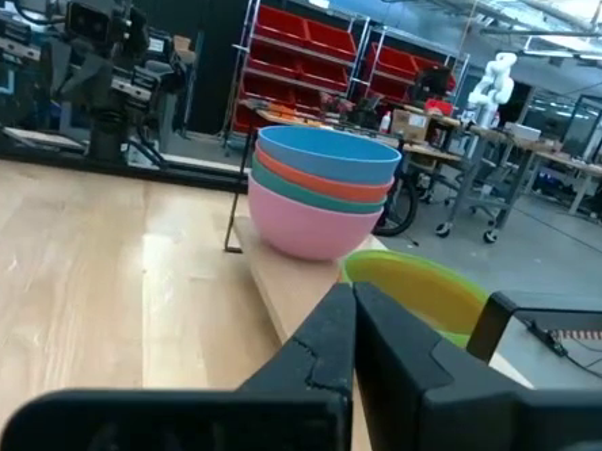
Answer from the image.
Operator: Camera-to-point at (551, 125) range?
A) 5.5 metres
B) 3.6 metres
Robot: A
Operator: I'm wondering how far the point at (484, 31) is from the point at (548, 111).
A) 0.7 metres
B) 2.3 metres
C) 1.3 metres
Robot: C
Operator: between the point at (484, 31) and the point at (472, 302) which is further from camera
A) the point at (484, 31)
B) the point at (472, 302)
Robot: A
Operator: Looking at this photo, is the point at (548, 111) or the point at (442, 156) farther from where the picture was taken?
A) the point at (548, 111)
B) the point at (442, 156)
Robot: A
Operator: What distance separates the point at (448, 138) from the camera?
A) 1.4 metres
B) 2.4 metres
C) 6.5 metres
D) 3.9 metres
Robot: D
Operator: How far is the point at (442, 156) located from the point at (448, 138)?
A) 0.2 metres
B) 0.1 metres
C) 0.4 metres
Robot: C
